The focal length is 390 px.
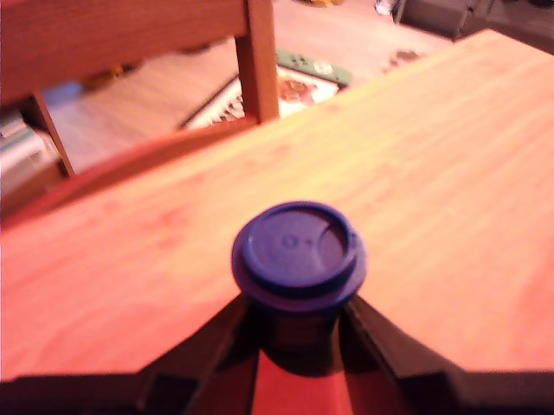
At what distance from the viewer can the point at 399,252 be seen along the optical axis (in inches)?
6.09

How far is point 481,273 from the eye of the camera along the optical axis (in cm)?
15.0

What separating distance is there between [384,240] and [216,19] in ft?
0.865

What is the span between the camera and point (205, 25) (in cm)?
32.9

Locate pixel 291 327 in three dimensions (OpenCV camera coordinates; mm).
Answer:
(3, 29, 99)

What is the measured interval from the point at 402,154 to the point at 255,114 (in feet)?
0.794

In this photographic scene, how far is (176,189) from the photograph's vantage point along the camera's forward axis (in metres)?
0.170

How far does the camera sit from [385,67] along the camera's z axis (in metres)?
1.739

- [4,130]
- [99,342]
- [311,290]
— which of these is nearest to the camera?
[311,290]

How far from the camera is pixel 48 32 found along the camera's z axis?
10.27 inches

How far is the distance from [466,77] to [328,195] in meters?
0.151

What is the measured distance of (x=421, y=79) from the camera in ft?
0.820

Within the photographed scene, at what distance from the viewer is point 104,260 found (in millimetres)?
144

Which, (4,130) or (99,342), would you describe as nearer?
(99,342)

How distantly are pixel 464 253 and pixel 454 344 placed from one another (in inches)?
1.61

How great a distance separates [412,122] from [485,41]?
0.458ft

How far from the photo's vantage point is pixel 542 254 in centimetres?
15.9

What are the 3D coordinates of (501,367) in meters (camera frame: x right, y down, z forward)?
(0.071, 0.050, 0.126)

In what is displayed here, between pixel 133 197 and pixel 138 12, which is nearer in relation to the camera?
pixel 133 197

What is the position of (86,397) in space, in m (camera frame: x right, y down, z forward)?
(-0.028, 0.027, 0.056)

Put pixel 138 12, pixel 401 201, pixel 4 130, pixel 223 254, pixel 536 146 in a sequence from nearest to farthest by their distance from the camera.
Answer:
pixel 223 254 → pixel 401 201 → pixel 536 146 → pixel 138 12 → pixel 4 130

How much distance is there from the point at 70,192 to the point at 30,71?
9.2cm

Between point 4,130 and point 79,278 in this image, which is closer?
point 79,278
